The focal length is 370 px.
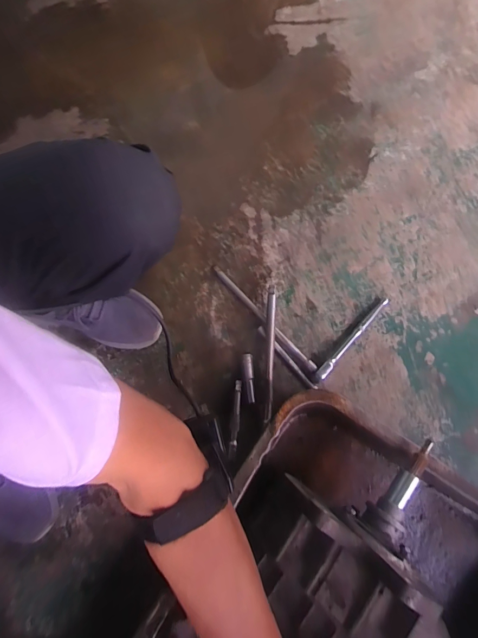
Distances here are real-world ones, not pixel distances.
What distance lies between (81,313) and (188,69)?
603 mm

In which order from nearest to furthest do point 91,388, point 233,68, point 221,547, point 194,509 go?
point 91,388
point 194,509
point 221,547
point 233,68

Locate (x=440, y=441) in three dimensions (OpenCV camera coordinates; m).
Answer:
(0.315, 0.192, 0.585)

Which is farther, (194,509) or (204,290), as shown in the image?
(204,290)

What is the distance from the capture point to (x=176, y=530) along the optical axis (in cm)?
24.9

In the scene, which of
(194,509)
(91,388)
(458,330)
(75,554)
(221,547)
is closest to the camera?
(91,388)

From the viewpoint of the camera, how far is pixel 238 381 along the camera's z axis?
62.3cm

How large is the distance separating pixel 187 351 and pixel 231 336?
8.1 centimetres

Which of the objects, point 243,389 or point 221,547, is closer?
point 221,547

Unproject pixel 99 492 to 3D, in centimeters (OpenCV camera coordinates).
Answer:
(-22.0, 27.4, 59.3)

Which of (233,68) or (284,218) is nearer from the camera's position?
(284,218)

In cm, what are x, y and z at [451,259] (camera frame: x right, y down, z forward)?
(38.2, -10.8, 67.4)

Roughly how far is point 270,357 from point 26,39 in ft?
2.92

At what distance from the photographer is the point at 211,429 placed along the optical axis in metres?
0.33

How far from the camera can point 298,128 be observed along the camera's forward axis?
2.510 feet

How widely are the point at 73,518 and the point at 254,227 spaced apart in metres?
0.58

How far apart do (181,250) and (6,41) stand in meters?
0.65

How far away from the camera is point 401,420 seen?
23.63 inches

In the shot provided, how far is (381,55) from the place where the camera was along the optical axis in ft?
2.59

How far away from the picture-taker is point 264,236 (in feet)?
2.28

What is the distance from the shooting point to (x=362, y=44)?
2.617 ft

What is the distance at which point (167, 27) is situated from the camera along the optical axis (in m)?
0.84

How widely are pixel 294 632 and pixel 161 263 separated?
22.10 inches
